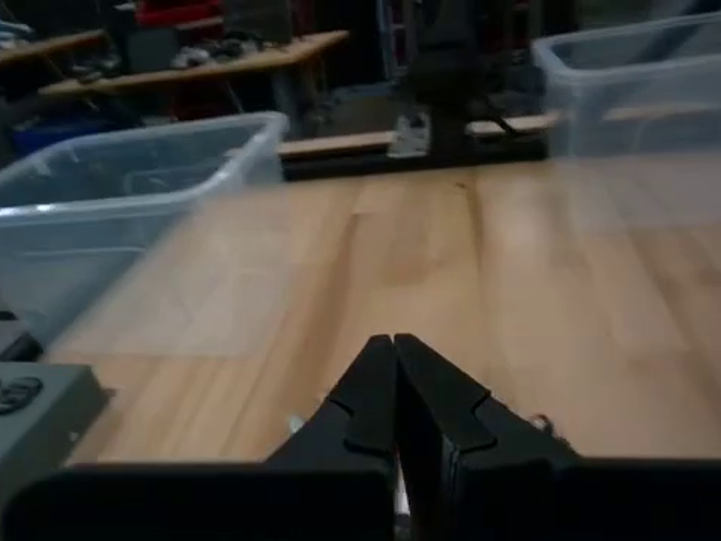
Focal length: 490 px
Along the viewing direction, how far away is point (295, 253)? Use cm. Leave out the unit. 51.9
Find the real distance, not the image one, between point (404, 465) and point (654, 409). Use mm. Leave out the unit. 261
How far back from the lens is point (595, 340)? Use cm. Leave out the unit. 34.4
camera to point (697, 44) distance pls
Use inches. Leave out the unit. 20.0
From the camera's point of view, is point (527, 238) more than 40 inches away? No
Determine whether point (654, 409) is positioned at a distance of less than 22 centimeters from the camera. No
